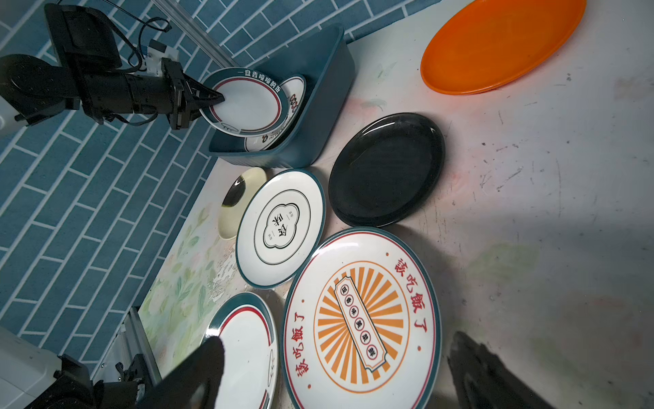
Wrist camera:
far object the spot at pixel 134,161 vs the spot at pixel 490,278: the spot at pixel 134,161
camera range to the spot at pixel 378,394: 196 millimetres
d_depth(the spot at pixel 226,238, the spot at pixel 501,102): 213 millimetres
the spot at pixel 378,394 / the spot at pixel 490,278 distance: 131 millimetres
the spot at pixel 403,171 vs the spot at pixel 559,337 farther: the spot at pixel 403,171
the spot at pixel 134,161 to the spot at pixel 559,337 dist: 854 millimetres
